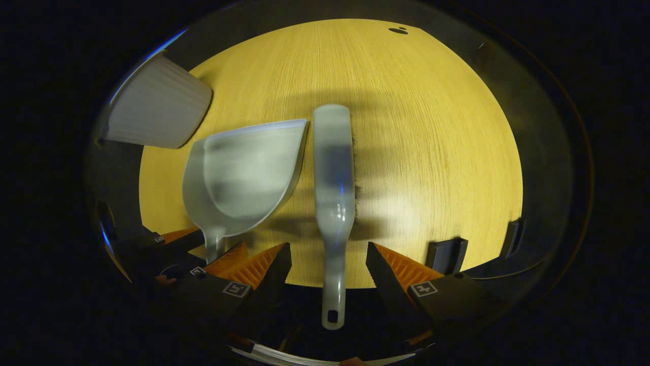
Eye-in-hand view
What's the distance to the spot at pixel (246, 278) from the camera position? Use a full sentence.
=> The range from the camera to the spot at pixel (246, 278) is 7.6 centimetres.
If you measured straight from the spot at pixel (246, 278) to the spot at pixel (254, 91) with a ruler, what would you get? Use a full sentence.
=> distance from the spot at pixel (246, 278) to the spot at pixel (254, 91) is roughly 30.5 centimetres
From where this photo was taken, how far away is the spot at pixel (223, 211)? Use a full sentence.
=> Seen from the camera, the spot at pixel (223, 211) lies at a depth of 21.2 centimetres.
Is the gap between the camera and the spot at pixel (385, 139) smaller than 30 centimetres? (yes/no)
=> yes
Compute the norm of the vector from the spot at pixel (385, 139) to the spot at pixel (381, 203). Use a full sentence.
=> The spot at pixel (385, 139) and the spot at pixel (381, 203) are 8.8 centimetres apart.
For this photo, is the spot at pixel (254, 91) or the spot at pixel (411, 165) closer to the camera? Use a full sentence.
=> In the depth comparison of the spot at pixel (254, 91) and the spot at pixel (411, 165), the closer one is the spot at pixel (411, 165).
